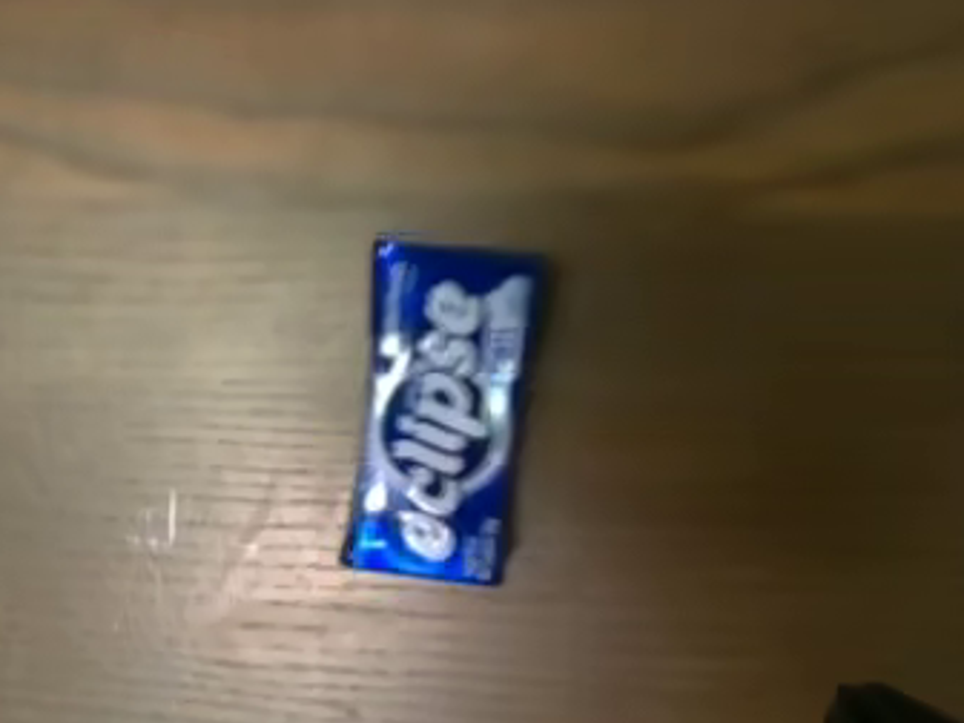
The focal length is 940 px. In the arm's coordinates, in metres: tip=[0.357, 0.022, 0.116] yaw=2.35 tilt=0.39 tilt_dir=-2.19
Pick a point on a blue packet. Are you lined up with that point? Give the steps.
Blue packet: at (449, 408)
Spot straight below the gripper: (436, 476)
Offset right in the picture ≈ 0.001 m
Offset up in the picture ≈ 0.016 m
Picture right, in the arm's axes = (cos(yaw), sin(yaw)) = (cos(2.35), sin(2.35)) = (-0.703, 0.711)
Picture up, in the arm's axes = (-sin(yaw), cos(yaw)) = (-0.711, -0.703)
Move = offset right * picture right + offset up * picture up = 0.001 * (-0.703, 0.711) + 0.016 * (-0.711, -0.703) = (-0.012, -0.011) m
Target = tip + move = (0.357, 0.022) + (-0.012, -0.011) = (0.345, 0.011) m
Length of the move = sqrt((-0.012)^2 + (-0.011)^2) = 0.016 m
Lined up (within 0.02 m)? 0.016 < 0.02, so yes
